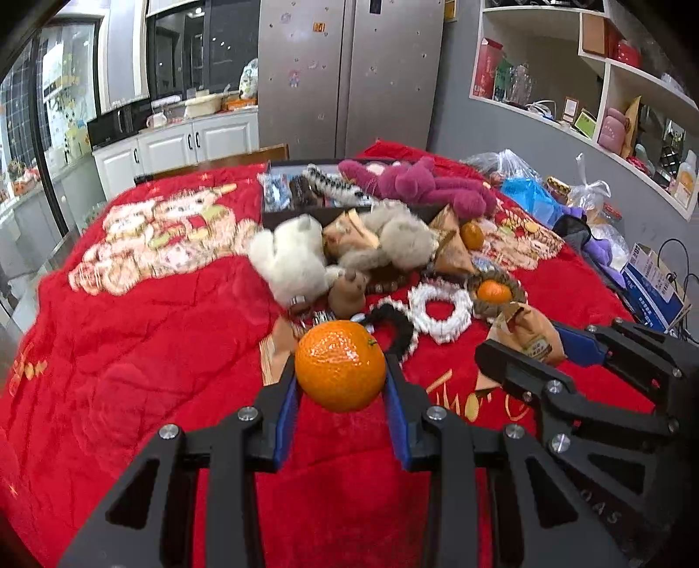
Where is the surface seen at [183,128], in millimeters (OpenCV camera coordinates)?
(-1040, -1074, 1281)

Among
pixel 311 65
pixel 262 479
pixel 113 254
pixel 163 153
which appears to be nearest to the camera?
pixel 262 479

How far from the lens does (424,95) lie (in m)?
1.080

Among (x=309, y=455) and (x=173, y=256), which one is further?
(x=173, y=256)

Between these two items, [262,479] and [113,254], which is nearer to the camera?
[262,479]

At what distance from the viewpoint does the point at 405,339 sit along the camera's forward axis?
216 millimetres

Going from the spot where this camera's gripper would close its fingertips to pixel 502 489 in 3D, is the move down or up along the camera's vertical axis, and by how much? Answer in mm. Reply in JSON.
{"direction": "down", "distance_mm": 19}

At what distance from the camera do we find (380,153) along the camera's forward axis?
605 millimetres

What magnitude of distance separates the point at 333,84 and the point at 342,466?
55.21 inches

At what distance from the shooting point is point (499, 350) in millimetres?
103

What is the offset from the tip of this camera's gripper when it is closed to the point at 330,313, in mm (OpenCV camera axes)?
(-11, -16, 120)

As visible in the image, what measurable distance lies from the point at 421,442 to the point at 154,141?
6.760 feet

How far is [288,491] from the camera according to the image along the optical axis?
5.43 inches

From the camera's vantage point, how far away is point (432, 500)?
49 millimetres

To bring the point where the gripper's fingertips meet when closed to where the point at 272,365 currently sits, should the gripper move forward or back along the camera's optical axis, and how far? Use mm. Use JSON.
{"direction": "forward", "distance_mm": 51}

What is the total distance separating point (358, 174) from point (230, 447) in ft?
1.455

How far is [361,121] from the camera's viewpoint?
116.4cm

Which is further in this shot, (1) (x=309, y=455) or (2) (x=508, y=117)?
(2) (x=508, y=117)

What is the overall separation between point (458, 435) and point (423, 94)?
1526 millimetres

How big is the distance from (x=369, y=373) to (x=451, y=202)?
319 millimetres

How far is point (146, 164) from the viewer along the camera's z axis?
1.350 meters

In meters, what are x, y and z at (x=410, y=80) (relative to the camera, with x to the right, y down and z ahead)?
(0.344, -1.074, 1.015)

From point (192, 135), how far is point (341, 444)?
190.0cm

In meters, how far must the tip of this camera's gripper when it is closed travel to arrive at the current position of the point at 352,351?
0.036

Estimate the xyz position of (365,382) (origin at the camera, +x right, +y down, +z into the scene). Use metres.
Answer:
(0.008, 0.033, 0.094)

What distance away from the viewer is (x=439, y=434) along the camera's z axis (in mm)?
68

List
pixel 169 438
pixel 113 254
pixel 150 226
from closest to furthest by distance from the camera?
pixel 169 438 → pixel 113 254 → pixel 150 226
